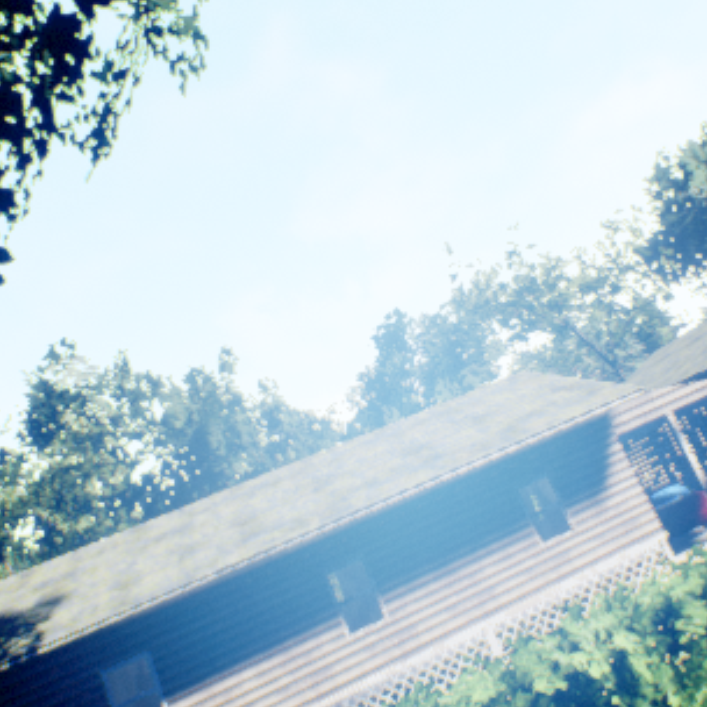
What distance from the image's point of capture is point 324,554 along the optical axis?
56.8 ft

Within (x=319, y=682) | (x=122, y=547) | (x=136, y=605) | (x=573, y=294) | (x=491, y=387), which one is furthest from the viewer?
(x=573, y=294)

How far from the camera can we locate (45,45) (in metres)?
7.95

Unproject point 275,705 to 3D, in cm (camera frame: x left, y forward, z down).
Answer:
(161, 1634, 758)

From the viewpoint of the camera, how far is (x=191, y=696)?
1626 cm

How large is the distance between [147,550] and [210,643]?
140 inches

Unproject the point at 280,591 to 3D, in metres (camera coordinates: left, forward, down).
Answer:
(1.58, 17.00, 5.35)

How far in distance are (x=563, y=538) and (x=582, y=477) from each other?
1.58m

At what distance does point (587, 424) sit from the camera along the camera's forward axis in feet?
61.5

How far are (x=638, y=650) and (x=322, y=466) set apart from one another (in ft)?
48.4

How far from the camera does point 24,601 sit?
731 inches

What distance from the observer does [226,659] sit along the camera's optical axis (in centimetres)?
1651

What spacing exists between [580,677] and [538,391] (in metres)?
14.4

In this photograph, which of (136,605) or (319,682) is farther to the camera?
(319,682)

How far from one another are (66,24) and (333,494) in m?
12.5

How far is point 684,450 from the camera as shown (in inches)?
945

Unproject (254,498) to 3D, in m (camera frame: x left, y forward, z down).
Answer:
(2.58, 20.38, 3.91)

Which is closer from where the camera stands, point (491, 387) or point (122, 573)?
point (122, 573)

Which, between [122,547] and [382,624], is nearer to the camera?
[382,624]

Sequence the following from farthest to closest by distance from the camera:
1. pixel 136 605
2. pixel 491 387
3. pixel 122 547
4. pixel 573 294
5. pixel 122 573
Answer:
pixel 573 294, pixel 491 387, pixel 122 547, pixel 122 573, pixel 136 605

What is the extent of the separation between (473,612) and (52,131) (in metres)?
13.3

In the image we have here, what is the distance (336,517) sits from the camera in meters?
16.4

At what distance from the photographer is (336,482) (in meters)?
19.1
